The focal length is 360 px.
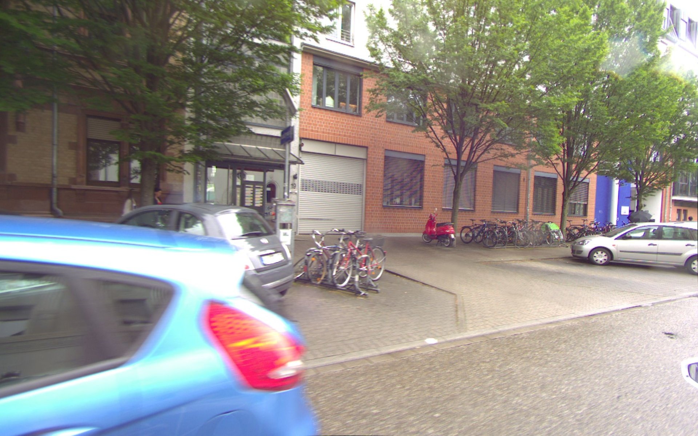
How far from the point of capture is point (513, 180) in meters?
20.9

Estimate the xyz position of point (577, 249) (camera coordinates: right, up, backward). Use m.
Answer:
(7.76, -0.94, -12.29)

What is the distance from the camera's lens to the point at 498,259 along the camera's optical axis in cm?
1138

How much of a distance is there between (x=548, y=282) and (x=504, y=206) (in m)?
13.4

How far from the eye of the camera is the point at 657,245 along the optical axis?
11283mm

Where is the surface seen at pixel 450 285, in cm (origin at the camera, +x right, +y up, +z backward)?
(203, -127, -733)

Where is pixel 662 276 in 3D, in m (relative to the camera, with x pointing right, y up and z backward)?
(8.60, -1.48, -9.91)

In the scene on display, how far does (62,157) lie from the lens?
1059cm

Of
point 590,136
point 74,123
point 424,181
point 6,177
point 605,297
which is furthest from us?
point 424,181

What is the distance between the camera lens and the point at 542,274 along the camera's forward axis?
9.25m

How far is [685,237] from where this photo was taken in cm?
1104

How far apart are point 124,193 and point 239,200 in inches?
179

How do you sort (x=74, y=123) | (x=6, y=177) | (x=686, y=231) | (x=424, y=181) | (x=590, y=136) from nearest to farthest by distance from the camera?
(x=6, y=177) → (x=74, y=123) → (x=686, y=231) → (x=590, y=136) → (x=424, y=181)

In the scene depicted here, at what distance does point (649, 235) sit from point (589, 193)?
15.4m

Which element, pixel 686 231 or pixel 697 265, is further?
pixel 686 231

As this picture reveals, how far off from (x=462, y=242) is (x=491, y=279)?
20.7 ft

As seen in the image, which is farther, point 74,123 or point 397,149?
point 397,149

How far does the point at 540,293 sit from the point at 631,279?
13.4 feet

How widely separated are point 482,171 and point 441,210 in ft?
11.4

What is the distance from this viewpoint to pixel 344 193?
15586 mm

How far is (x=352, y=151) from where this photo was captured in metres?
15.6

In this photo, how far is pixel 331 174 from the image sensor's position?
49.9 ft

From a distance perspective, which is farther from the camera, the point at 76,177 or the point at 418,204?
the point at 418,204
